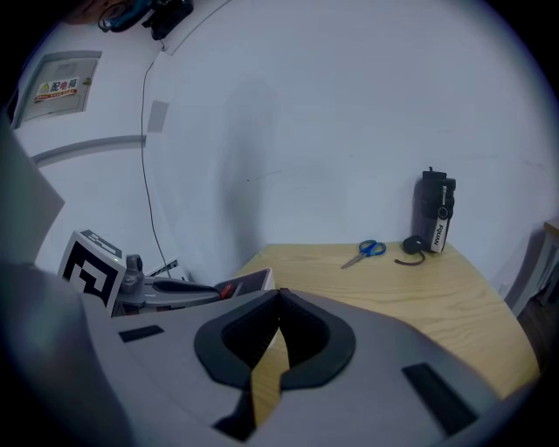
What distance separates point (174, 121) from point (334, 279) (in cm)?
97.1

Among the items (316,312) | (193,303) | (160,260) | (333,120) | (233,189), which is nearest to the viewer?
(316,312)

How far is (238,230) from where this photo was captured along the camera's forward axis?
1.734 ft

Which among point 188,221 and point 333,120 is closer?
point 333,120

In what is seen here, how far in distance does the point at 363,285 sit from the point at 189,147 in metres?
0.793

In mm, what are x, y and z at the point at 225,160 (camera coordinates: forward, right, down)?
(437, -201, -238)

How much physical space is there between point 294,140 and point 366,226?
1.022 feet

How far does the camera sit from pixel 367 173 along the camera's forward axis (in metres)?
0.288

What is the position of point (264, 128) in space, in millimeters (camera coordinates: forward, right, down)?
(347, -49, -291)

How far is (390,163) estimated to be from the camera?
0.255m

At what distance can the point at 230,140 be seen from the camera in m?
0.403

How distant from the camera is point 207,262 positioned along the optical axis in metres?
0.733

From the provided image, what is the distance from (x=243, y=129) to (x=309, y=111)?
0.218 metres

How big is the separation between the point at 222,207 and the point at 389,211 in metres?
0.579

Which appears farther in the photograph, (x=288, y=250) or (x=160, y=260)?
(x=160, y=260)

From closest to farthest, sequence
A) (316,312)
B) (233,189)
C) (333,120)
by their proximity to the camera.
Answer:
1. (316,312)
2. (333,120)
3. (233,189)

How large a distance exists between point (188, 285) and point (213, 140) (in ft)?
1.673

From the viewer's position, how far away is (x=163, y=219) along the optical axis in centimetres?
63.7

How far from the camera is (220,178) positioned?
0.474m

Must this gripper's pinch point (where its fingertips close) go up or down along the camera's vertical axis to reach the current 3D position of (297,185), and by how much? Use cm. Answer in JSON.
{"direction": "up", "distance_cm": 16.8}

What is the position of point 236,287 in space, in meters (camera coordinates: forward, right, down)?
(0.196, -0.071, 0.101)

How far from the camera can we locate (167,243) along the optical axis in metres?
0.647

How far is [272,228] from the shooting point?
0.458m

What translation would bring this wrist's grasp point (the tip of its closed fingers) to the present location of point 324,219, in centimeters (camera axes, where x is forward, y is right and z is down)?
(27.0, 13.6, -6.9)

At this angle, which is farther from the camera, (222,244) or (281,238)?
(222,244)

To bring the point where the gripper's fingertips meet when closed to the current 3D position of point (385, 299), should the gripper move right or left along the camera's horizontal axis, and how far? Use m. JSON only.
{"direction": "right", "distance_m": 0.188}

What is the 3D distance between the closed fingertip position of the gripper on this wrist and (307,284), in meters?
0.184
